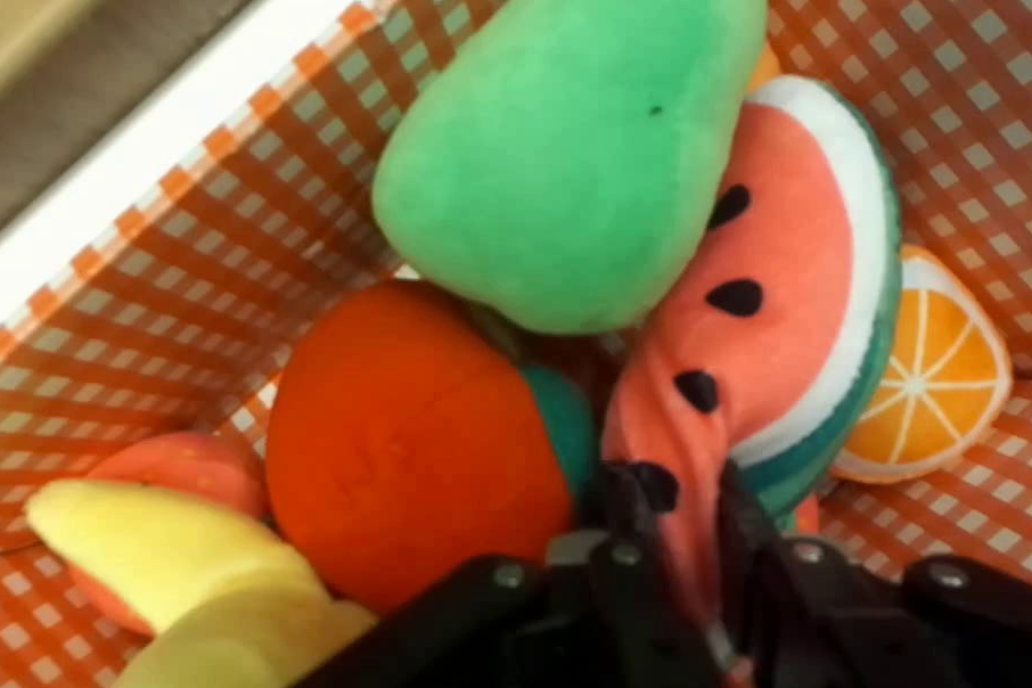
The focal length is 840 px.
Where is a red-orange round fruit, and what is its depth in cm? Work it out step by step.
Pixel: (409, 455)
Opposite edges: (329, 588), (496, 345)
Apparent size = sqrt((496 - 329)^2 + (588 - 345)^2) = 295 px
Physical size ≈ 6.3 cm
Depth = focal length * physical size / apparent size = 840 * 6.3 / 295 = 17.9 cm
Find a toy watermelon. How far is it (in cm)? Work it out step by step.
Pixel: (780, 309)
Opposite edges: (671, 540), (865, 129)
Apparent size = sqrt((865 - 671)^2 + (540 - 129)^2) = 454 px
Physical size ≈ 9.0 cm
Depth = focal length * physical size / apparent size = 840 * 9.0 / 454 = 16.7 cm
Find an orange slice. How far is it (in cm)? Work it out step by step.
Pixel: (922, 382)
Opposite edges: (904, 481), (966, 289)
Apparent size = sqrt((966 - 904)^2 + (481 - 289)^2) = 202 px
Physical size ≈ 4.9 cm
Depth = focal length * physical size / apparent size = 840 * 4.9 / 202 = 20.4 cm
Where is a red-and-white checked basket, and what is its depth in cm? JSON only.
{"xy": [153, 261], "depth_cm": 15.6}
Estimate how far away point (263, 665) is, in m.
0.138
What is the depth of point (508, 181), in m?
0.145
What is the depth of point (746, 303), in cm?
15.8
